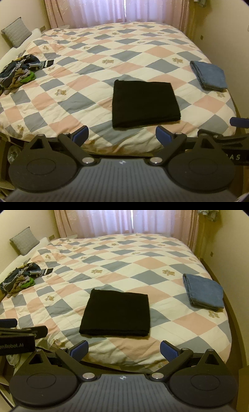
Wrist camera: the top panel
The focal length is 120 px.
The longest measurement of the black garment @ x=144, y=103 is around 289 mm.
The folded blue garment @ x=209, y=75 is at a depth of 558 mm.
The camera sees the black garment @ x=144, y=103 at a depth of 496 mm.
